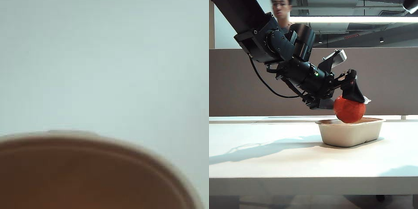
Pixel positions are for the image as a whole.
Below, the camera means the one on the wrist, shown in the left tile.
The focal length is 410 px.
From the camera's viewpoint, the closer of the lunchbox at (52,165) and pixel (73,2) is the lunchbox at (52,165).
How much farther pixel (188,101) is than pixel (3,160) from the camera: 11.3 cm.
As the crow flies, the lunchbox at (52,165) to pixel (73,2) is 18.3 cm.
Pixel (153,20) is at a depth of 34.1 cm.
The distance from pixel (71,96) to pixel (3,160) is 9.8 cm.
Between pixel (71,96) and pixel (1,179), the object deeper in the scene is pixel (71,96).
